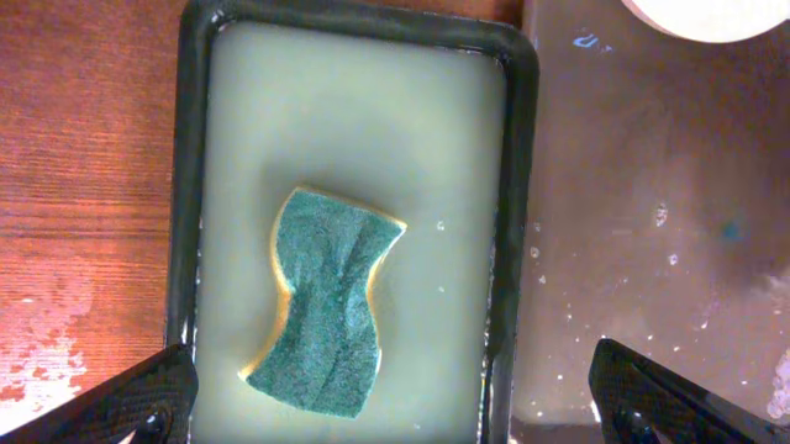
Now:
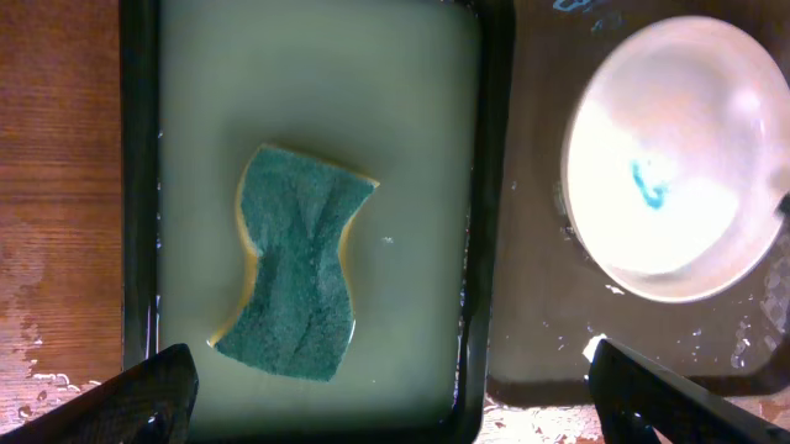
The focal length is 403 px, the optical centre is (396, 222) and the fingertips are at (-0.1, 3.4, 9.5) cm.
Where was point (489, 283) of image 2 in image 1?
[513, 323]
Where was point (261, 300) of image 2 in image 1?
[292, 335]
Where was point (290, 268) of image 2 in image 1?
[321, 305]
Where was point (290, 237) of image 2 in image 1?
[321, 275]
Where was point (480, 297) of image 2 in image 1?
[504, 337]
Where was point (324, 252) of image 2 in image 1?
[352, 290]
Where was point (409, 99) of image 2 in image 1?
[436, 145]
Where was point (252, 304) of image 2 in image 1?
[283, 339]
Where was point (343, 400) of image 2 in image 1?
[367, 436]
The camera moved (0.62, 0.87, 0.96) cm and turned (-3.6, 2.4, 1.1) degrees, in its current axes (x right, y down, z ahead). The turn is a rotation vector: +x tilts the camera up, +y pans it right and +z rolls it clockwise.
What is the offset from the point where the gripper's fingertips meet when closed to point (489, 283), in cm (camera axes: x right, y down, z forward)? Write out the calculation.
In image 1: (513, 323)
Lens distortion: small, but there's too little parallax to triangulate reliably
Depth by eye ≈ 25.1 cm
Right of the camera = (x - centre x) · depth / focal length = (489 - 396) · 25.1 / 403 = 5.8 cm
Down from the camera = (y - centre y) · depth / focal length = (283 - 222) · 25.1 / 403 = 3.8 cm
From the fingertips = (right, down, depth) - fingertips = (5.8, 3.8, 25.1) - (-0.1, 3.4, 9.5) = (5.9, 0.4, 15.6) cm
Would the fingertips close on that exact spot? no
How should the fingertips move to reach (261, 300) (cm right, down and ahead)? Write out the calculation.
In image 1: (292, 335)
Lens distortion: small
With the camera's turn undone = (292, 335) rotated by (3.6, -2.4, -1.1) degrees = (278, 311)
Disparity in x = 278 - 261 = 17 px
Pixels from centre = 278 - 396 = -118 px
Depth = (focal length · move right - pixels from centre · move ahead) / disparity = (403 · 0.62 - (-118) · 0.96) / 17 = (249.86 - (-113.28)) / 17 = 363.14 / 17 = 21.4 cm
Right of the camera = (x - centre x) · depth / focal length = (261 - 396) · 21.4 / 403 = -7.2 cm
Down from the camera = (y - centre y) · depth / focal length = (300 - 222) · 21.4 / 403 = 4.1 cm
From the fingertips = (right, down, depth) - fingertips = (-7.2, 4.1, 21.4) - (-0.1, 3.4, 9.5) = (-7.1, 0.7, 11.9) cm
Would the fingertips close on that exact spot? no
